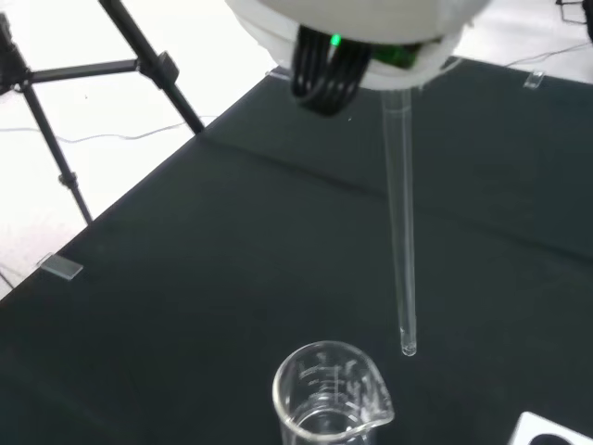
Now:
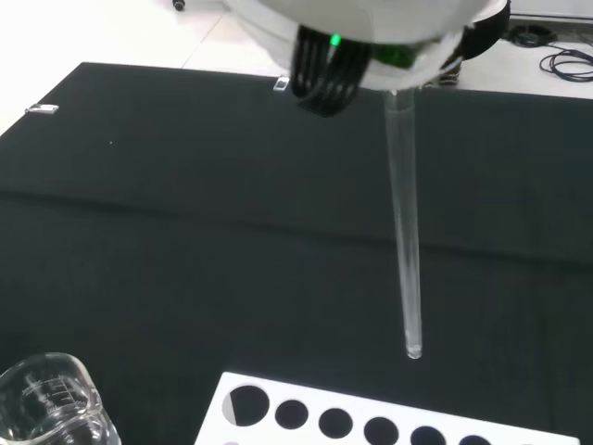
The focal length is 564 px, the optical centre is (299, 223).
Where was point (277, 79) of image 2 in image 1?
[529, 74]
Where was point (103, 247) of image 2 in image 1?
[344, 228]
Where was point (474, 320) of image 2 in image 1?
out of view
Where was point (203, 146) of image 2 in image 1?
[446, 138]
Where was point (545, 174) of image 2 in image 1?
out of view
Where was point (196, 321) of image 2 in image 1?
[445, 331]
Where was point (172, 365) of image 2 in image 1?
[421, 374]
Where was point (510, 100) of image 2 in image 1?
out of view
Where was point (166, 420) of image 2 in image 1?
[417, 433]
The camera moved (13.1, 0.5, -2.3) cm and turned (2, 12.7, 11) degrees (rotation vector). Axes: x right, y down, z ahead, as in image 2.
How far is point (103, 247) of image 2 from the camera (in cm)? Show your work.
Match in image 1: (344, 228)
Lens distortion: small
With the camera's turn undone = (344, 228) rotated by (-2, -12.7, -11) degrees = (221, 251)
Shift in x = 221 - 103 = 118 px
Pixels from centre = 221 - 299 = -78 px
Depth = (focal length × move right - pixels from centre × move ahead) / shift = (564 × 13.1 - (-78) × (-2.3)) / 118 = (7388.4 - 179.4) / 118 = 7209 / 118 = 61.1 cm
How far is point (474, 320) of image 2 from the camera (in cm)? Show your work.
Match in image 1: out of view, so can't triangulate
Estimated depth ≈ 52.5 cm
